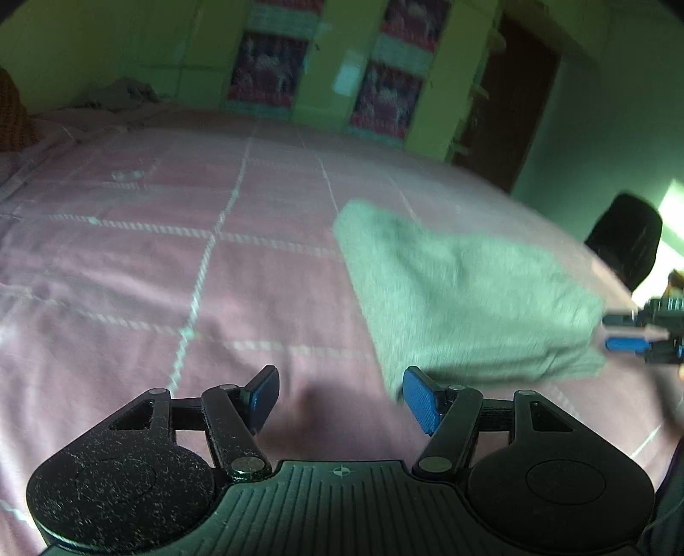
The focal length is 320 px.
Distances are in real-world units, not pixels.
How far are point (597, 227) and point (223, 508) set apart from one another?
10.000ft

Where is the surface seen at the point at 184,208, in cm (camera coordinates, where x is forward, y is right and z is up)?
(35.1, -19.6, 10.8)

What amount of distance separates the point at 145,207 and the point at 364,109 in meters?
1.80

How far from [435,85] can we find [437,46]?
11.33 inches

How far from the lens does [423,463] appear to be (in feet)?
0.21

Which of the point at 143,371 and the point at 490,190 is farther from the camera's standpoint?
the point at 490,190

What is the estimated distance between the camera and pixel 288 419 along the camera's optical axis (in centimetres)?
16.8

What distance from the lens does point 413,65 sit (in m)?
1.61

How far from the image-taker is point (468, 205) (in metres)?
0.83

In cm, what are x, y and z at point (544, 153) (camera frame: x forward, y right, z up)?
(253.8, 205.1, 144.0)

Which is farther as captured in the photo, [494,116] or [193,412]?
[494,116]

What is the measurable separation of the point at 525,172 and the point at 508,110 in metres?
0.71

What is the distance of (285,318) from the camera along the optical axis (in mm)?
241

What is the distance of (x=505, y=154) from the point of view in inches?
105.60

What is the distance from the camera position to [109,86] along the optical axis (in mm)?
735

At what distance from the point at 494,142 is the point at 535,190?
2.159 ft

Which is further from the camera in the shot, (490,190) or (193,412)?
(490,190)

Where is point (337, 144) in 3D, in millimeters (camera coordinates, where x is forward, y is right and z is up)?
(1022, -17, 524)

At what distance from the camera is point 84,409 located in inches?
4.89

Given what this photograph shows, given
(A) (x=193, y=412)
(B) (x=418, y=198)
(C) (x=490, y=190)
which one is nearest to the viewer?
(A) (x=193, y=412)

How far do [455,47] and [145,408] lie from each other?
7.777 ft

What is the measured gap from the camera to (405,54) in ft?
5.08

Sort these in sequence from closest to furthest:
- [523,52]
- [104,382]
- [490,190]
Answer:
[104,382]
[490,190]
[523,52]
